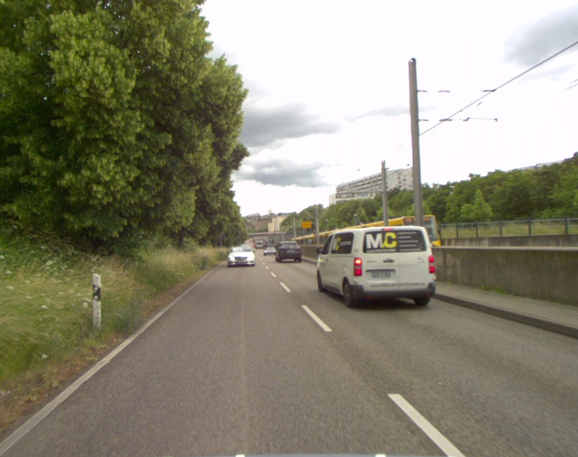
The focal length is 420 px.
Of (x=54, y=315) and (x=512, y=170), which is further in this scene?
(x=512, y=170)

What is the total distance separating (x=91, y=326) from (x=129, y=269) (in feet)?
21.8

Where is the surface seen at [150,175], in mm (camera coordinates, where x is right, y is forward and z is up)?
(-4452, 12761, 1662)

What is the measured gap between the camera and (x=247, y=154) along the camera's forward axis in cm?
2913

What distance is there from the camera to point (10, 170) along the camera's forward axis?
1216 centimetres

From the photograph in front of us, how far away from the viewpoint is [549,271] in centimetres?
874

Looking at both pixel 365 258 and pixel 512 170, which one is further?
pixel 512 170

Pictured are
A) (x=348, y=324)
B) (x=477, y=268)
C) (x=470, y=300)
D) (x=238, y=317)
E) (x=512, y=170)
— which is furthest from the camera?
(x=512, y=170)

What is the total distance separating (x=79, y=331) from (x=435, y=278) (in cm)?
655

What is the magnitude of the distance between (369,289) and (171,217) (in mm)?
7516

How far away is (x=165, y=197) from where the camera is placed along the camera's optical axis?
44.1ft

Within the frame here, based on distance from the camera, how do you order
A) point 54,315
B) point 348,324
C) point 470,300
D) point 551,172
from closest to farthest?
1. point 54,315
2. point 348,324
3. point 470,300
4. point 551,172

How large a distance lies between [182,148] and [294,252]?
19280 mm

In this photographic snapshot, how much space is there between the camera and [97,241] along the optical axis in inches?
540

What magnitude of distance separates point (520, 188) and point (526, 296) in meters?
71.3

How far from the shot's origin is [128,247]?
47.5ft

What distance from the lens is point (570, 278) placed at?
8307 mm

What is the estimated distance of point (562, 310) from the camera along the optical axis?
8.40m

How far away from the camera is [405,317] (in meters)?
9.13

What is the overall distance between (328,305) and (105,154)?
6953mm

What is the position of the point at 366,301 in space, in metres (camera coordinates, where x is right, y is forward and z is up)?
(1.42, 8.19, -1.42)

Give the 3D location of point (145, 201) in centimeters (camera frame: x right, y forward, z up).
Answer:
(-432, 1187, 78)

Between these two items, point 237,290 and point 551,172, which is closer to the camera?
point 237,290
